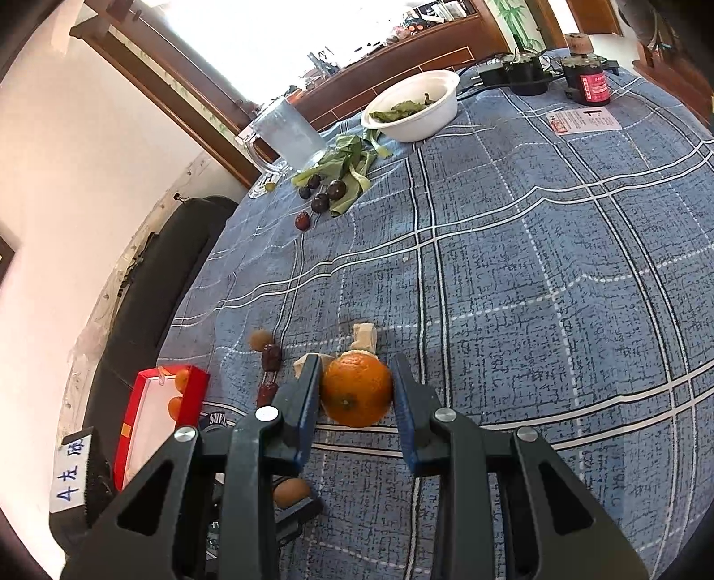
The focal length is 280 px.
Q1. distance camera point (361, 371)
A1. 4.1 inches

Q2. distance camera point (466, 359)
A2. 5.7 inches

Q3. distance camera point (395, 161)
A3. 12.4 inches

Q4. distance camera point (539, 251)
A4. 5.9 inches

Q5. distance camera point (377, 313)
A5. 8.0 inches

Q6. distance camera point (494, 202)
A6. 7.7 inches

